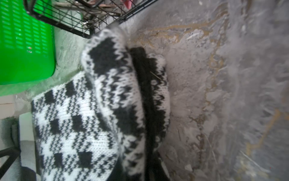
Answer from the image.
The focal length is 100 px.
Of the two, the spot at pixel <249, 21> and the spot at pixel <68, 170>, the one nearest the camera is the spot at pixel <249, 21>.
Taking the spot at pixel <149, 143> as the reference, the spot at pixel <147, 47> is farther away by 42 mm.
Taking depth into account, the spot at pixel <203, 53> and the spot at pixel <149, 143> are 80 mm apart.
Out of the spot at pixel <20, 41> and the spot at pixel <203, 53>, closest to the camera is the spot at pixel <203, 53>.
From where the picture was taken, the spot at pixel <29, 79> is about 211 mm away.
